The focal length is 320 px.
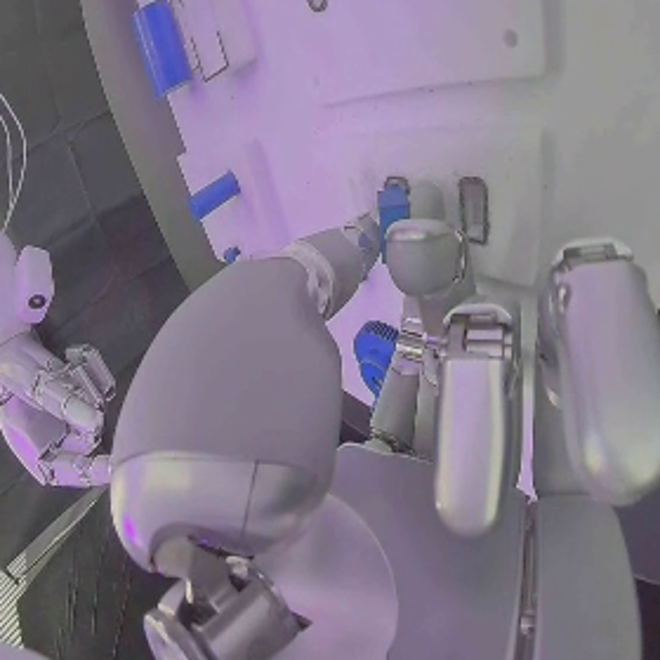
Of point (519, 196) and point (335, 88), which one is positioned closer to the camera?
point (519, 196)

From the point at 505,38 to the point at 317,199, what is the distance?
0.132 m

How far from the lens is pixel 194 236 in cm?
45.7

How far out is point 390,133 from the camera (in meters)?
0.121

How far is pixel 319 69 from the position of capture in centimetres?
12.4

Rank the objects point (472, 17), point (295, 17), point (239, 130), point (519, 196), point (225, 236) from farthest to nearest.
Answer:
point (225, 236), point (239, 130), point (295, 17), point (519, 196), point (472, 17)

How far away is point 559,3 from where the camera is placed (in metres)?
0.055

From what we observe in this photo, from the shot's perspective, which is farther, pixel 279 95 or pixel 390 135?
pixel 279 95

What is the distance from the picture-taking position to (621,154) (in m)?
0.066

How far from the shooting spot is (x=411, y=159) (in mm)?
119

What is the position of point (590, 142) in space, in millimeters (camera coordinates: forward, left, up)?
(72, -83, 45)

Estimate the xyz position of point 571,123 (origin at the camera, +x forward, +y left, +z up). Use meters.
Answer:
(0.073, -0.077, 0.050)

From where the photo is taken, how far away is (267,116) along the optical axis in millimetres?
178

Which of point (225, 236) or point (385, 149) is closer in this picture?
point (385, 149)

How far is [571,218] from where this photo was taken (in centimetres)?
9.0

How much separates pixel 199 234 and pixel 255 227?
22.9 centimetres

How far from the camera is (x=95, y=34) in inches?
14.24

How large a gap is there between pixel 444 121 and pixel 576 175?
0.170 feet

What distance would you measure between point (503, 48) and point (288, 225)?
0.178m

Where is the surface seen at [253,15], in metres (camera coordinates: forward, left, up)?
(0.137, 0.045, 0.135)

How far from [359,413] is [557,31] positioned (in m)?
0.312

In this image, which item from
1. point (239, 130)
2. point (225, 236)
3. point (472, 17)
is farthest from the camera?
point (225, 236)

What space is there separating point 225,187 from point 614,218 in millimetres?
230
